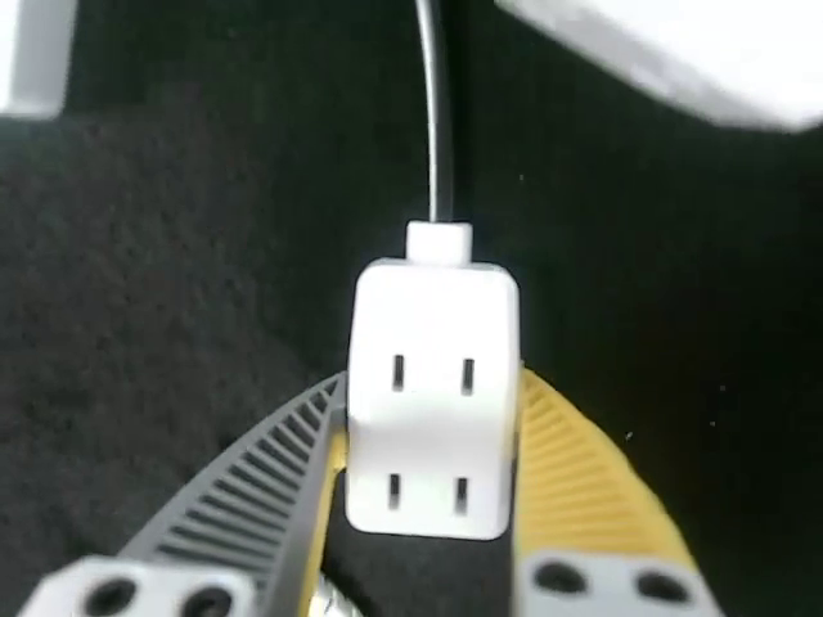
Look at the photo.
Compute the real length of the white connector seen at <435, 327>. Measure in inches. A rough figure will do. Digits only. 2
Across, is the white connector seen at <435, 327> bigger than 3 inches? no
Depth to the white rectangular outlet block seen at <35, 26>, please. Measure in inches. A rough figure will do. Digits only. 4
